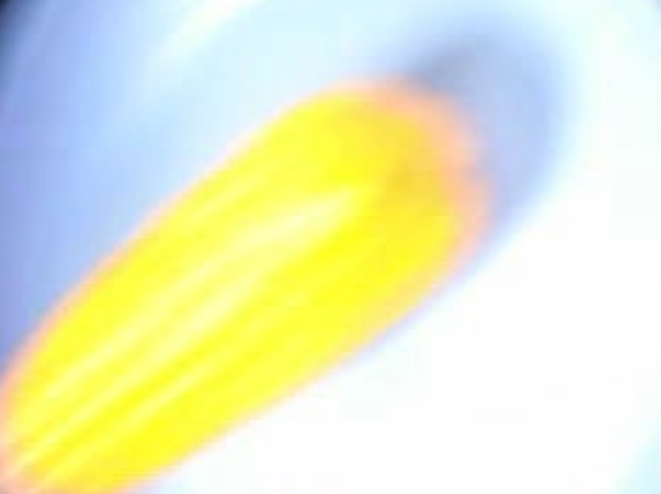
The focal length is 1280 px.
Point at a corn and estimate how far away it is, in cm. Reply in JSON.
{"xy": [231, 299], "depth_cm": 24.2}
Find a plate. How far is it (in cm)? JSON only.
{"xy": [648, 239], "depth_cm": 24.4}
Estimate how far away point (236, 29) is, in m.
0.294
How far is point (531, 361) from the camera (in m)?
0.259
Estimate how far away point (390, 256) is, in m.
0.233
